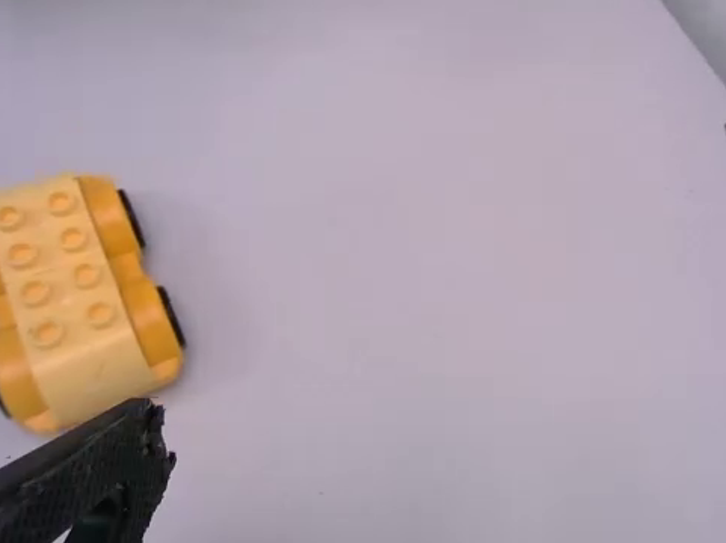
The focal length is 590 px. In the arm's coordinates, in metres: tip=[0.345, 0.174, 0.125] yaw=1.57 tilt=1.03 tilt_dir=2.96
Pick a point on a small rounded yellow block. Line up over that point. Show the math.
Small rounded yellow block: pixel (85, 340)
Where the gripper would land: (332, 514)
Offset right in the image ≈ -0.093 m
Offset up in the image ≈ 0.048 m
Image right, in the arm's axes = (cos(yaw), sin(yaw)) = (cos(1.57), sin(1.57)) = (0.001, 1.000)
Image up, in the arm's axes = (-sin(yaw), cos(yaw)) = (-1.000, 0.001)
Move = offset right × image right + offset up × image up = -0.093 × (0.001, 1.000) + 0.048 × (-1.000, 0.001) = (-0.048, -0.093) m
New position = tip + move = (0.345, 0.174) + (-0.048, -0.093) = (0.297, 0.081) m
Length of the move = √((-0.048)² + (-0.093)²) = 0.105 m
Lined up before the move (within 0.02 m)? 0.105 ≥ 0.02, so no
